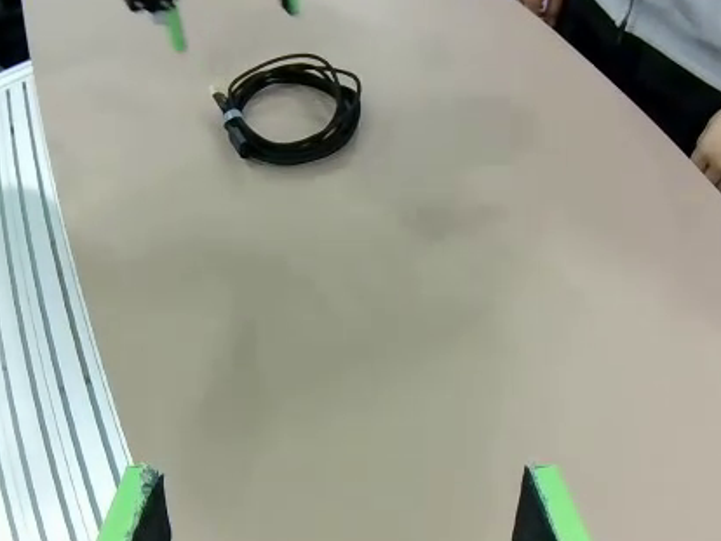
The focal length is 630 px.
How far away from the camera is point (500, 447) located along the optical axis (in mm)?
424

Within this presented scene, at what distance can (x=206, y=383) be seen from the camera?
0.449 metres

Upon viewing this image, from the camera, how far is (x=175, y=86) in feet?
2.126

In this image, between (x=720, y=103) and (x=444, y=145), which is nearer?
(x=444, y=145)

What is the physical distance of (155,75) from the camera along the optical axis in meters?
0.662

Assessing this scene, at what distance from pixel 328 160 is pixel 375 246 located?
0.355 feet

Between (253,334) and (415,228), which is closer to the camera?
(253,334)

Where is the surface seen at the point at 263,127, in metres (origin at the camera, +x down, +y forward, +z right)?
(-0.142, 0.607, -0.094)

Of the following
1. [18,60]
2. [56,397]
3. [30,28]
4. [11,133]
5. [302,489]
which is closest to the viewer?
[302,489]

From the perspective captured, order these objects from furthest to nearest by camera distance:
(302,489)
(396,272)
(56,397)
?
(56,397) → (396,272) → (302,489)

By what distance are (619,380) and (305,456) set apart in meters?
0.247

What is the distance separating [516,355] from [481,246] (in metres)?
0.105

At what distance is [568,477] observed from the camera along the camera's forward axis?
0.412 metres

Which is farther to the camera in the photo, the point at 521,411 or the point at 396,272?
the point at 396,272

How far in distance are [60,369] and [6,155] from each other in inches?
15.41

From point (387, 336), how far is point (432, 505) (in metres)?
0.134

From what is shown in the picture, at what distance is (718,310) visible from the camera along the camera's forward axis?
0.497 meters

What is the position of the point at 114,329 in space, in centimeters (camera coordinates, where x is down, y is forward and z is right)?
(4.5, 47.3, -19.6)

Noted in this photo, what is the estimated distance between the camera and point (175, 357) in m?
0.460

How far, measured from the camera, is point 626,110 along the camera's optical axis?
0.645 m

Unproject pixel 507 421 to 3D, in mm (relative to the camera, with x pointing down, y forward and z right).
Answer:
(107, 437, 107)

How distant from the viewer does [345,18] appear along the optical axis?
0.725 metres

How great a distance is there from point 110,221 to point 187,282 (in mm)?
108
